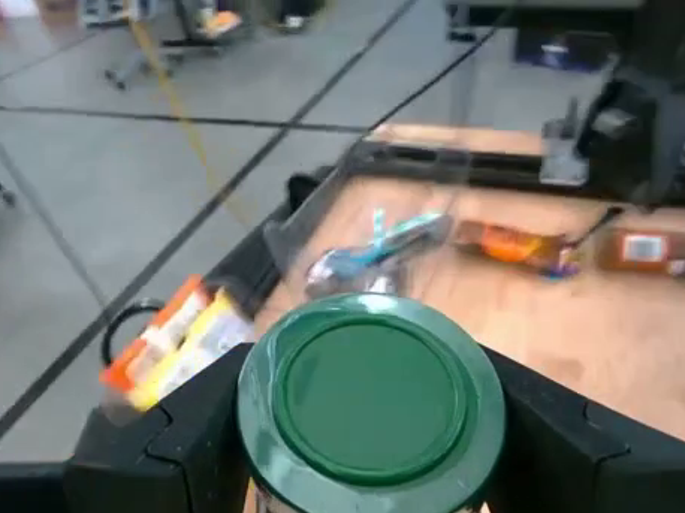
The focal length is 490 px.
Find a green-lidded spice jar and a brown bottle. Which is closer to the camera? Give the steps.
Green-lidded spice jar: at (370, 410), depth ~ 7.7 cm
Brown bottle: at (639, 249), depth ~ 51.3 cm
Comparison: 7.7 < 51.3
Answer: green-lidded spice jar
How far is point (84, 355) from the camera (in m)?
1.697
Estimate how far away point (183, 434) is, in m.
0.065
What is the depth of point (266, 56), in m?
3.843
